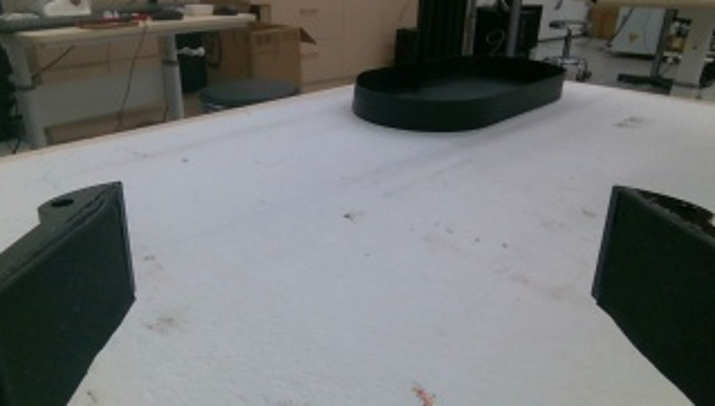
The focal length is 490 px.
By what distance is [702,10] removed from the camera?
1771 millimetres

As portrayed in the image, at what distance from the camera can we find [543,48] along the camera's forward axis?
4304mm

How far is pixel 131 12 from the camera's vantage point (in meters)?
1.57

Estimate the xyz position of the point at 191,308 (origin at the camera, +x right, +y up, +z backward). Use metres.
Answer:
(-0.072, -0.046, -0.208)

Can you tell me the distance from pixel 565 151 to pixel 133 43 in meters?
1.89

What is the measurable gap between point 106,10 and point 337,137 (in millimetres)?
1535

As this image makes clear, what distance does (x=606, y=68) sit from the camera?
429.8 cm

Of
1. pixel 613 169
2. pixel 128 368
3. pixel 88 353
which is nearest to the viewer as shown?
pixel 88 353

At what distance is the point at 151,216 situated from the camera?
0.929ft

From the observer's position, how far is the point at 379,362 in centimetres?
18.7

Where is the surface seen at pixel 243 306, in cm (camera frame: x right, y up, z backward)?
(-5.0, -4.5, -21.1)

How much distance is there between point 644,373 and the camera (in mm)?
191

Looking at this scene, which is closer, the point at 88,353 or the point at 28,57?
the point at 88,353

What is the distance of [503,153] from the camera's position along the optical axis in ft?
1.34

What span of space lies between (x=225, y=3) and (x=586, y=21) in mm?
3618

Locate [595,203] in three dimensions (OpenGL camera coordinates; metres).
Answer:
(0.152, 0.001, -0.329)

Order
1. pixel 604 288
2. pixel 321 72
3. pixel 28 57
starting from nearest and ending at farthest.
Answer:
1. pixel 604 288
2. pixel 28 57
3. pixel 321 72

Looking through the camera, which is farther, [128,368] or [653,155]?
[653,155]

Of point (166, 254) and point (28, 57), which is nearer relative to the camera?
point (166, 254)

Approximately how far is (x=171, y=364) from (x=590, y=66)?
4846mm

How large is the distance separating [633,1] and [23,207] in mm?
2176

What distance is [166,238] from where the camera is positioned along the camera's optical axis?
0.849 ft

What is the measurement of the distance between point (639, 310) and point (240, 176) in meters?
0.29
